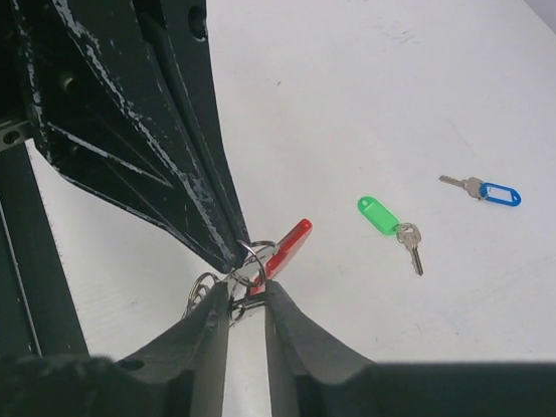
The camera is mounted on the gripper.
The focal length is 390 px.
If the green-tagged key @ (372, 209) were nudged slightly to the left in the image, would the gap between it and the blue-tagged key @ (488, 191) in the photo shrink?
No
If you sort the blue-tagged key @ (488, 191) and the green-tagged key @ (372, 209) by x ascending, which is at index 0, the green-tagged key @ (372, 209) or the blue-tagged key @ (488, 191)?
The green-tagged key
